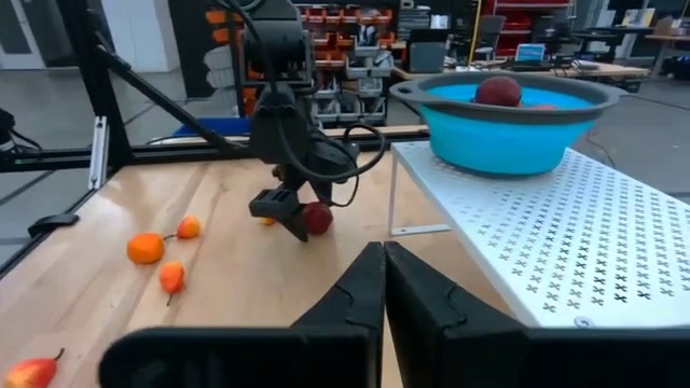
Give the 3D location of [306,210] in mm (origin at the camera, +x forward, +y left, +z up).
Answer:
(505, 59, -20)

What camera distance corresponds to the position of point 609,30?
166.74 inches

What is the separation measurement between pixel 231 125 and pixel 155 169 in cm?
187.1

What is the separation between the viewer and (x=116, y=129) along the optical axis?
2.342ft

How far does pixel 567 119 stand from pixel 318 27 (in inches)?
88.26

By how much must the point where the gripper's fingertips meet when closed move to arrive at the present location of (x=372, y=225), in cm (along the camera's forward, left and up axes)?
(42.7, -2.8, -2.6)

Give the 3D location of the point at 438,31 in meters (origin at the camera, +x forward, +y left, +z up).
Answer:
(2.209, -0.576, 1.047)

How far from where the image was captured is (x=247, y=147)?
773mm

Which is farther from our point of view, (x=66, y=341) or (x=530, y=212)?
(x=66, y=341)

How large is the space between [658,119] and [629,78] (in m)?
2.024

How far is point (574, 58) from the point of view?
8.596 ft

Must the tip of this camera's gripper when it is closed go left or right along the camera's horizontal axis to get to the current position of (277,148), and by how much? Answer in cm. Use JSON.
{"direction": "left", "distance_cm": 8.2}

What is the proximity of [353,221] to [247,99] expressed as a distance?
243.4 cm

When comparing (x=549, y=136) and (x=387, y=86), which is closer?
(x=549, y=136)

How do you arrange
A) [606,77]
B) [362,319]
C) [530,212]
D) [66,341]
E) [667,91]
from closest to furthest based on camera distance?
[362,319]
[530,212]
[66,341]
[606,77]
[667,91]

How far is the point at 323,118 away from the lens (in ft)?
7.652

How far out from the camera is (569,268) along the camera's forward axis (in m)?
0.235

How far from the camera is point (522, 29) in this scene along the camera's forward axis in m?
4.498

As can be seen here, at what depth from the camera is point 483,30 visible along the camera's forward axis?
12.312 ft

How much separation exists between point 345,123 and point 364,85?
0.277 meters

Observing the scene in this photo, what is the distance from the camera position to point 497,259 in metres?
0.246

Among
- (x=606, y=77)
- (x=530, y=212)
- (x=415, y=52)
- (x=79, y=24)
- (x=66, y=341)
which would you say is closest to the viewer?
(x=530, y=212)

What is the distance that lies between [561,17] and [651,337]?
18.672 ft

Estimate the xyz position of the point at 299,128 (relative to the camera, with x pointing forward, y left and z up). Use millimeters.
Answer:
(354, 49, 69)

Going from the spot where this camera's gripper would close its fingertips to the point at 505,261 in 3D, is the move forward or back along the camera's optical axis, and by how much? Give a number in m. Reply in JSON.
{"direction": "forward", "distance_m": 0.134}

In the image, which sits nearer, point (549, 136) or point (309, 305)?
point (549, 136)

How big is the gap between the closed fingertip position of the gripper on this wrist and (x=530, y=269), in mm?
172
